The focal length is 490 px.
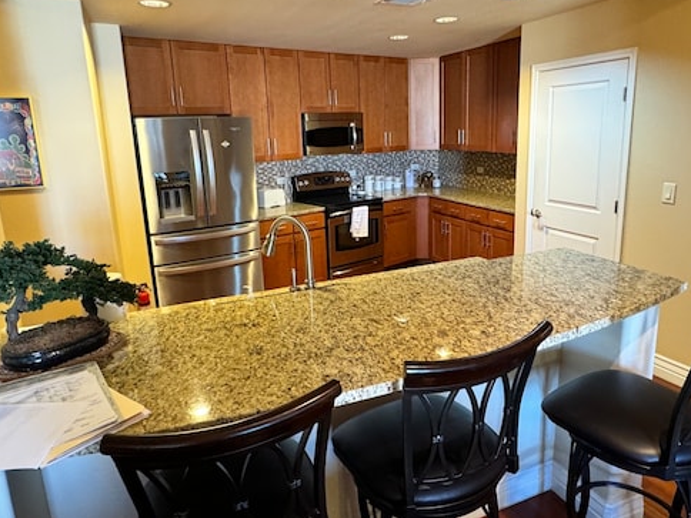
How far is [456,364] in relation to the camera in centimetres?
105

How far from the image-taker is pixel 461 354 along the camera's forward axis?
1.31 metres

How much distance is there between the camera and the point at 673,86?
267 cm

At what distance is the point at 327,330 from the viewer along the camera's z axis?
1512mm

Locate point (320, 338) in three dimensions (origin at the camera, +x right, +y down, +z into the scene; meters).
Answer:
(-0.07, 0.23, 1.45)

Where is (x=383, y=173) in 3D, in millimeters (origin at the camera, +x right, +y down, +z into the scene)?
(443, -996, 5643)

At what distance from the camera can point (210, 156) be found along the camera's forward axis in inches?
146

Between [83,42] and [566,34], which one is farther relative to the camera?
[566,34]

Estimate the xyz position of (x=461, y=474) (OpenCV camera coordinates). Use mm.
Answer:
(291, 536, 1233)

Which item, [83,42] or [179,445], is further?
[83,42]

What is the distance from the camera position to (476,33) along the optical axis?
3.87 meters

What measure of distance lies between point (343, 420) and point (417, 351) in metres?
0.49

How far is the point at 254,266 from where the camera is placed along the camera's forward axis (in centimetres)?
412

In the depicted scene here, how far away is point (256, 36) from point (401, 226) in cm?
233

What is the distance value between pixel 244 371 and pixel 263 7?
2467mm

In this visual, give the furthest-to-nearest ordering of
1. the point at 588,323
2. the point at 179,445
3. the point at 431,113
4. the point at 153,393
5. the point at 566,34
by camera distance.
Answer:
1. the point at 431,113
2. the point at 566,34
3. the point at 588,323
4. the point at 153,393
5. the point at 179,445

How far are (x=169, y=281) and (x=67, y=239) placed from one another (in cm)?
96

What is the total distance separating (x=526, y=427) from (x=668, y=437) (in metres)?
0.73

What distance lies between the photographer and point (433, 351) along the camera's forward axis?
1331mm

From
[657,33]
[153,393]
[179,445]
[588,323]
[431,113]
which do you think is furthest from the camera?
[431,113]

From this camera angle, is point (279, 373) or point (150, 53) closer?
point (279, 373)

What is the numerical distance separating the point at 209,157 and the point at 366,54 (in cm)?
210

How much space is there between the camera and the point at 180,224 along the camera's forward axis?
3.72 metres
